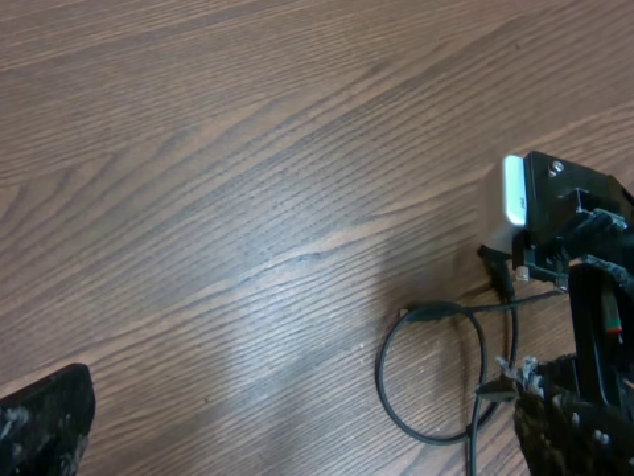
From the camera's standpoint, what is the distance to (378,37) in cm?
38.7

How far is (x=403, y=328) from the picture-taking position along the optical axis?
0.32 m

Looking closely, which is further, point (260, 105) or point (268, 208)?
point (260, 105)

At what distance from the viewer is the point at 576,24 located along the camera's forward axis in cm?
44.3

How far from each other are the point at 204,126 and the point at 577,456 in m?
0.32

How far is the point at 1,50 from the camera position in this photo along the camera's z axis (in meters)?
0.32

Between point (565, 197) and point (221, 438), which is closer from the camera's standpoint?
point (565, 197)

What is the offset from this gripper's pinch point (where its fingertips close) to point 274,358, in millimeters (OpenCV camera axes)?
(-28, 50, 202)

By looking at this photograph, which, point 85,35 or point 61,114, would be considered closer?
point 61,114

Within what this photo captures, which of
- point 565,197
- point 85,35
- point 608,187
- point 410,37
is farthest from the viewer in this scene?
point 410,37

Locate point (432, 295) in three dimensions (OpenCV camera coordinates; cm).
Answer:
(8.9, 4.4, 33.2)

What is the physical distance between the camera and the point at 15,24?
323mm

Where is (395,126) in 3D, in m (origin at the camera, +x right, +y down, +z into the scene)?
(0.067, -0.095, 0.366)

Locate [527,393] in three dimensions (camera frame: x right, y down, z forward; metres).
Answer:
(0.045, 0.033, 0.092)

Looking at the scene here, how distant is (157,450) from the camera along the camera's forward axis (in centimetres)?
26.8

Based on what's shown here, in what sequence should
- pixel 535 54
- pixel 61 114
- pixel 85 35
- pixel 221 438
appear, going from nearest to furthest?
pixel 221 438 → pixel 61 114 → pixel 85 35 → pixel 535 54

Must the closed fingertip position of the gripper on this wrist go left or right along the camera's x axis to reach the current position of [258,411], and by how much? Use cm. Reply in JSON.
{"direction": "left", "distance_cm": 3.8}

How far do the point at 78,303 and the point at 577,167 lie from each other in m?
0.30

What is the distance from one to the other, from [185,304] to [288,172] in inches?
4.94

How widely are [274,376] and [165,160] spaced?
17.5cm

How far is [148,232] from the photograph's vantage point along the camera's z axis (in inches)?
11.90

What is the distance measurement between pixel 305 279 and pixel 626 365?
194mm

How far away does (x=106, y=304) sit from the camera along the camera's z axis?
284 mm

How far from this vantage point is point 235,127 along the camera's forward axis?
33.6 centimetres

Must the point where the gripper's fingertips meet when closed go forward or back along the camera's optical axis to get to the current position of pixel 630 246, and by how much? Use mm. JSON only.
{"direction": "forward", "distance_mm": 104}

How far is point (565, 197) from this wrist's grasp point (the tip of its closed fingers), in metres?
0.15

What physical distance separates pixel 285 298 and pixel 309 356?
4.4cm
